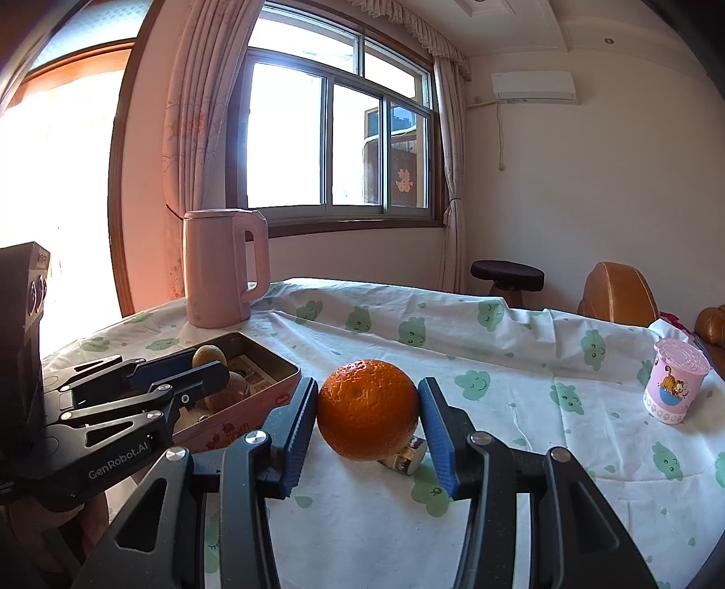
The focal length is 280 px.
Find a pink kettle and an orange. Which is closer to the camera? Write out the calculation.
Pink kettle: pixel (220, 297), depth ≈ 45.9 cm
Orange: pixel (368, 399), depth ≈ 10.5 cm
Depths: 10.5 < 45.9
Closer: orange
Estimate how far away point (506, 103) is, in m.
1.757
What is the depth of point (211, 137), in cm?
81.7
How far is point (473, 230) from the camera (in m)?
2.381
